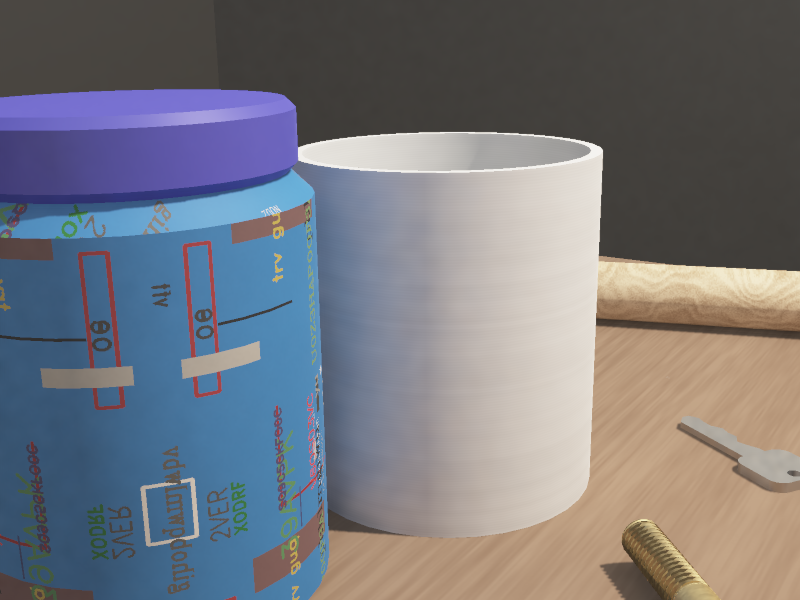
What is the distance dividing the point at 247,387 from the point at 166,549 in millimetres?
34

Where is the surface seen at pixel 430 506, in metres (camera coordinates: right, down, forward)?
(0.008, 0.053, 0.247)

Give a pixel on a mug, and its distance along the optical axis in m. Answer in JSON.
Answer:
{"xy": [456, 326], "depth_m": 0.233}

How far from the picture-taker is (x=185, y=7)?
2.111 ft

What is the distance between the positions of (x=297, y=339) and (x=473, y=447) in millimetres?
67

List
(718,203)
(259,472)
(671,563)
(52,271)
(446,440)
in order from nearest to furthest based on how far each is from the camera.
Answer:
(52,271)
(259,472)
(671,563)
(446,440)
(718,203)

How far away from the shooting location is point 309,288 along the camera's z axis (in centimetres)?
20.1

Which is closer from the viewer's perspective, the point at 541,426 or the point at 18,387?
the point at 18,387

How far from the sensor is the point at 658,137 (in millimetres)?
2808

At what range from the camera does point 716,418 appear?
32.0 cm

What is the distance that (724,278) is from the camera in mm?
401

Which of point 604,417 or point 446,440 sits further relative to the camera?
point 604,417

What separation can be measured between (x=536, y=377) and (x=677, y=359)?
0.152 meters

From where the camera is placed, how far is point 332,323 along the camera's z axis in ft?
0.808

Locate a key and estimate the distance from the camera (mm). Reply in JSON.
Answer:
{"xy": [751, 459], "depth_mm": 283}

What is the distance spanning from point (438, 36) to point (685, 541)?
9.249 ft

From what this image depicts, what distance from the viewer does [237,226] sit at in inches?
6.98

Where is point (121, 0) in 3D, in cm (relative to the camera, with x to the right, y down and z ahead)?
(-17.2, -18.5, 59.9)

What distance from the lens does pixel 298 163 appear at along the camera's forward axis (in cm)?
24.7
